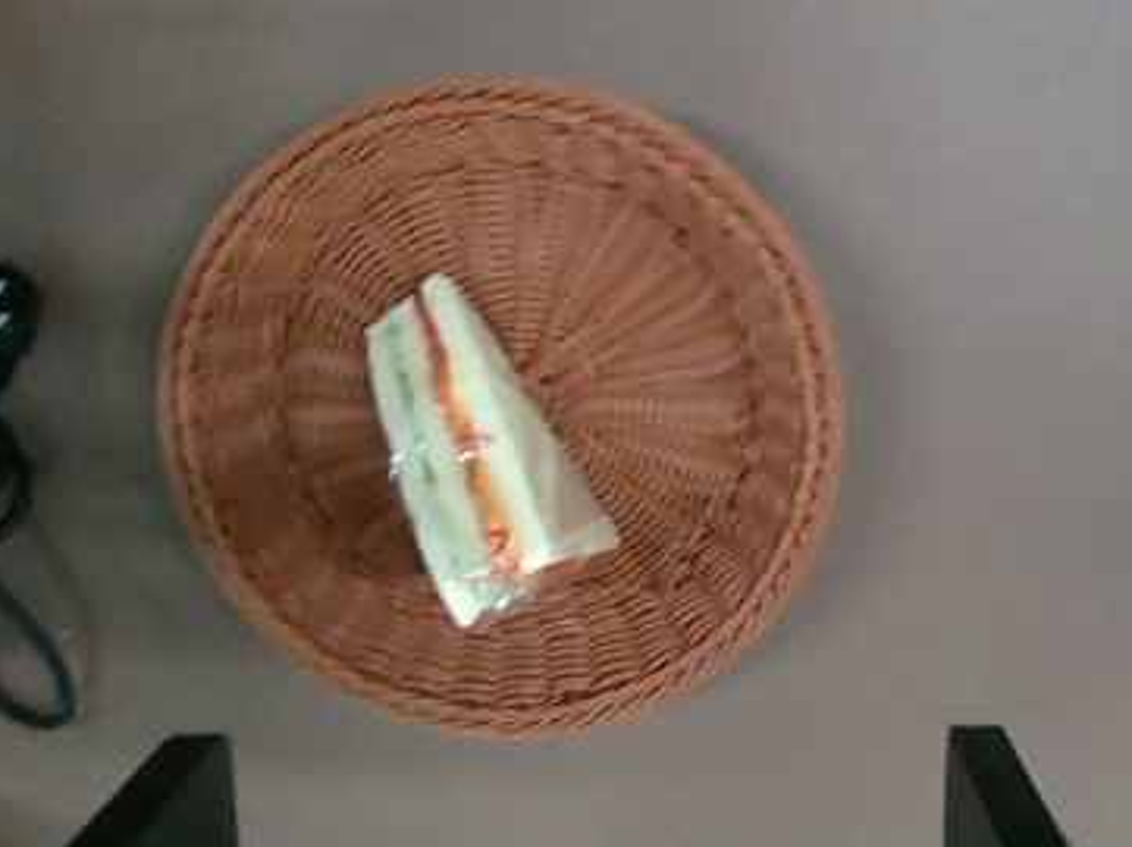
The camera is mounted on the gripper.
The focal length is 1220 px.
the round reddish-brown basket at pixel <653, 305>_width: 11.4 inches
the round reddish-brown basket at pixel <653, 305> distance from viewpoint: 21.6 inches
